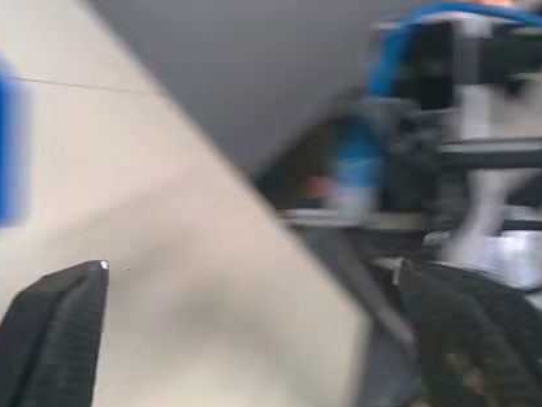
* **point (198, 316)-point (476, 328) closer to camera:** Point (476, 328)
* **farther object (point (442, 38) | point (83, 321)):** Point (442, 38)
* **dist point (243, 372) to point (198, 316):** 2.0 inches
